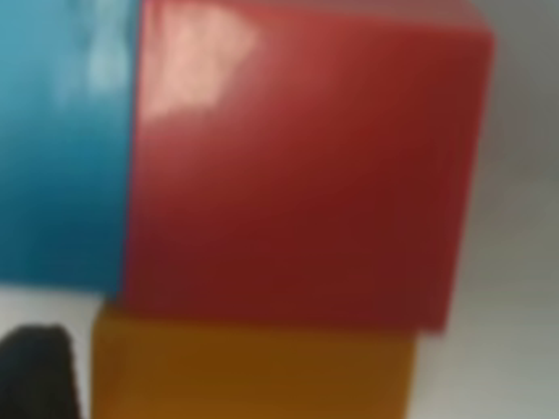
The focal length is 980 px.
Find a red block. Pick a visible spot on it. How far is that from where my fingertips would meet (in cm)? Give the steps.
Where the fingertips would meet: at (398, 356), depth ≈ 12.0 cm
Red block: at (302, 144), depth ≈ 11.8 cm
Forward = object depth − fingertip depth = 11.8 − 12.0 = -0.2 cm
Right of the fingertips ≈ -1.1 cm
Down from the fingertips ≈ -2.6 cm
Straight-line distance = √(forward² + right² + down²) = √((-0.2)² + (-1.1)² + (-2.6)²) = 2.8 cm
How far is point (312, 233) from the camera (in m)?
0.121
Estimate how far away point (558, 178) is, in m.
0.162
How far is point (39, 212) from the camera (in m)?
0.119
